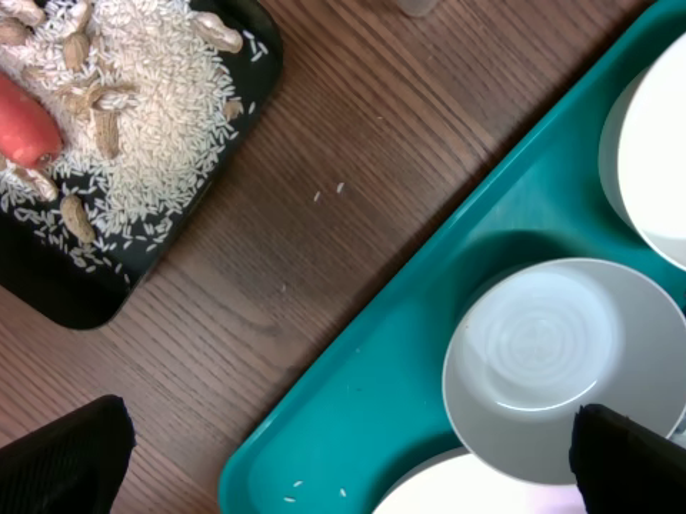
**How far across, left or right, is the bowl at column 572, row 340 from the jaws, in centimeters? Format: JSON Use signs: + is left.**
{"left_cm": -12.5}

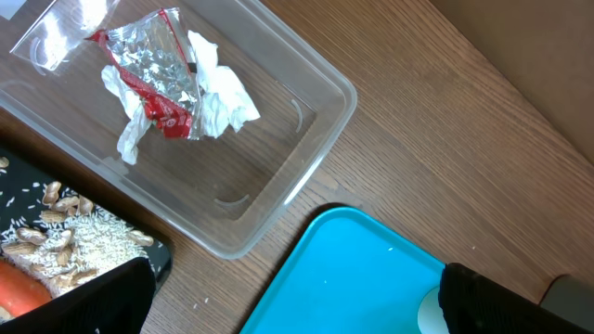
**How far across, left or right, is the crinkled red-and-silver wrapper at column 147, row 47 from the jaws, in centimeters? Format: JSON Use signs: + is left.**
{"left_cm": 13.8}

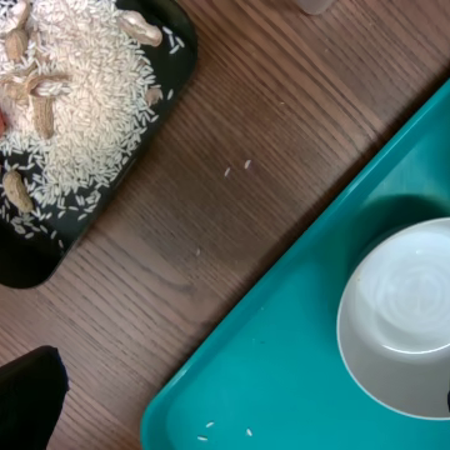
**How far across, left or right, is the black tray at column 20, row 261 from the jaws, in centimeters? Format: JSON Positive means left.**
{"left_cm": 15.4}

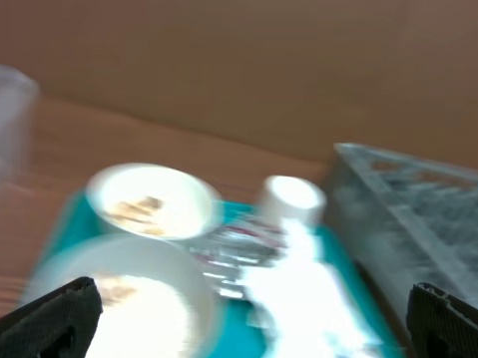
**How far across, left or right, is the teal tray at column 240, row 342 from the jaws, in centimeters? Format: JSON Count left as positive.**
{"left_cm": 1.0}

